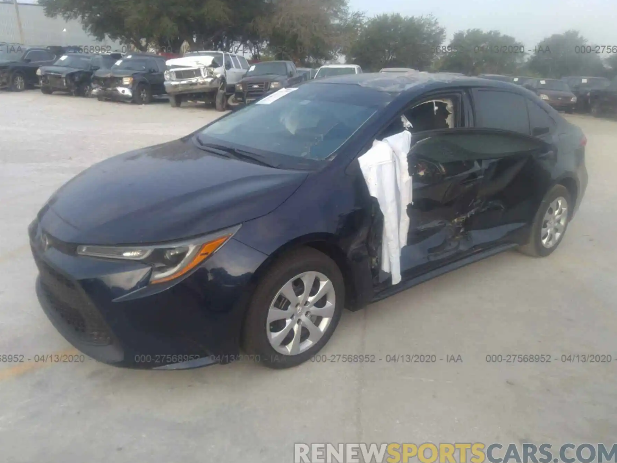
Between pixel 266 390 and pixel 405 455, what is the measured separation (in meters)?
0.87

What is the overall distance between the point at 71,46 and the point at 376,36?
22.8 metres

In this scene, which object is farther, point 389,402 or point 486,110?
point 486,110

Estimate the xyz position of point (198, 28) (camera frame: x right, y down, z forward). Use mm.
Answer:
(-6706, -12397, 34981)

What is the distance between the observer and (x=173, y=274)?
2.87m

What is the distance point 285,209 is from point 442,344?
59.9 inches

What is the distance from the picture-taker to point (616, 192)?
8.53m

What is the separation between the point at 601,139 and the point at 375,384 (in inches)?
581

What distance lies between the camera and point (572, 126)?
5547 mm

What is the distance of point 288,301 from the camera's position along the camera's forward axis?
329 centimetres

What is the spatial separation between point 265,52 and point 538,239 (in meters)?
41.5

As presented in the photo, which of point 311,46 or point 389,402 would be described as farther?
point 311,46

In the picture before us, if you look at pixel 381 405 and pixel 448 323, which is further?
pixel 448 323

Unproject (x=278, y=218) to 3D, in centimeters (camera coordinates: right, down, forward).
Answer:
(-16, -7, 312)

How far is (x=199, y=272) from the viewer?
290 centimetres

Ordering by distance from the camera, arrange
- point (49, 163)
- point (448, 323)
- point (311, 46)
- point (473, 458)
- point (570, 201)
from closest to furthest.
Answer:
point (473, 458) < point (448, 323) < point (570, 201) < point (49, 163) < point (311, 46)

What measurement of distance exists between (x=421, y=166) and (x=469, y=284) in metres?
1.43

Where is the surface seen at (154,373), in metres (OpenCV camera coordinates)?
(-0.91, 0.84, 3.38)

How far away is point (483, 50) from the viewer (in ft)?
122

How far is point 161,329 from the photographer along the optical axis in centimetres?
290

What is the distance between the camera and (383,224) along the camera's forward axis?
365 cm

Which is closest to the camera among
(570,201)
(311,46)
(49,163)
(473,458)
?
(473,458)

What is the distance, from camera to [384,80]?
4401 mm
